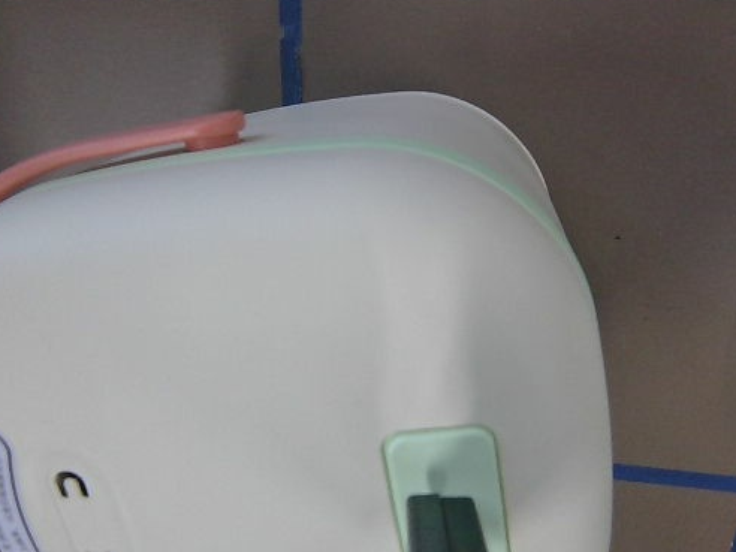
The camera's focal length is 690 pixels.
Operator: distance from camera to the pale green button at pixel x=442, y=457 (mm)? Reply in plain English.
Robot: Measured from the camera, the pale green button at pixel x=442, y=457 is 152 millimeters away.
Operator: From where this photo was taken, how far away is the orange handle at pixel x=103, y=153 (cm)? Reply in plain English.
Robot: The orange handle at pixel x=103, y=153 has a depth from the camera of 18.5 centimeters.
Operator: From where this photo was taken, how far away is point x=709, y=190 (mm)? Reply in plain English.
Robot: From the lens, point x=709, y=190 is about 297 millimeters away.
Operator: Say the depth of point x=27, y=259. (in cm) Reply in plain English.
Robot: The z-distance from the camera to point x=27, y=259 is 15.8 centimeters.
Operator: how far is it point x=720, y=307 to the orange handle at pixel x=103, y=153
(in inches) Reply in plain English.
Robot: The straight-line distance between point x=720, y=307 and the orange handle at pixel x=103, y=153 is 10.7 inches.
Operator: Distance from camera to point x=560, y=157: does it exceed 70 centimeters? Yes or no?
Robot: No
